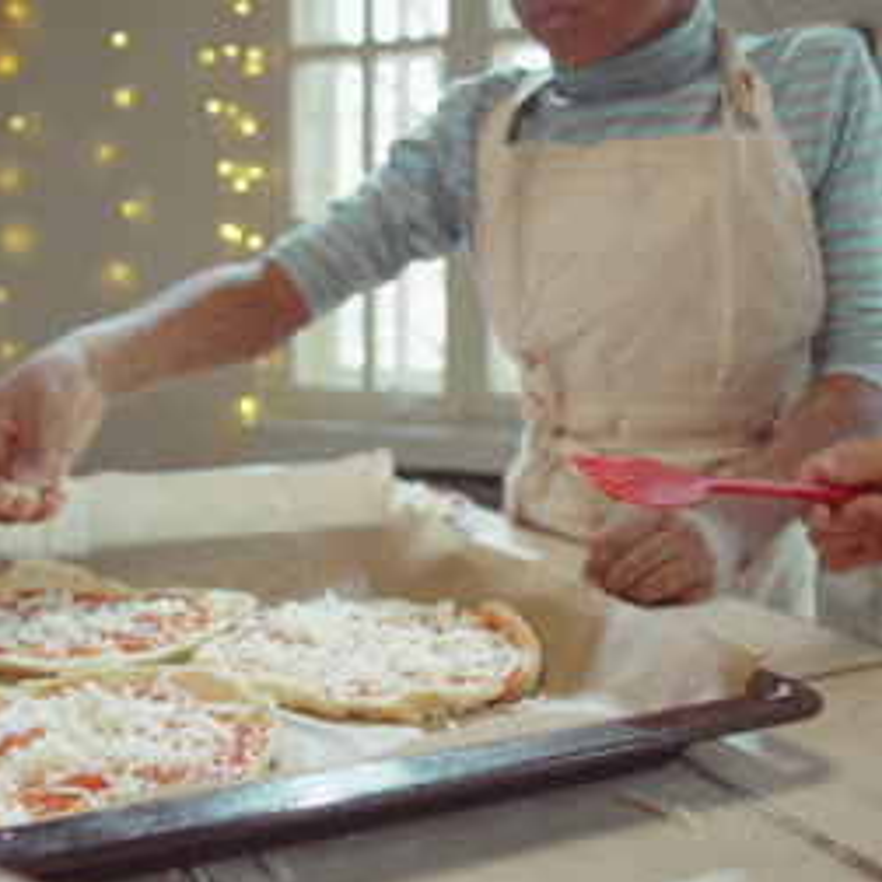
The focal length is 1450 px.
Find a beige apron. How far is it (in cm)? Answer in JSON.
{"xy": [652, 302], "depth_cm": 98.7}
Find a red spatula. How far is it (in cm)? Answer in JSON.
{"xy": [687, 484], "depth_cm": 75.2}
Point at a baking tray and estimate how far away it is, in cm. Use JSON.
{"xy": [288, 792], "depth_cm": 55.7}
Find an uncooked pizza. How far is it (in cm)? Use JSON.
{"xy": [64, 747], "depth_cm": 66.9}
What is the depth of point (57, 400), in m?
0.941
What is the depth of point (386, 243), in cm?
110.7
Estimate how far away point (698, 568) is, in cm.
84.7
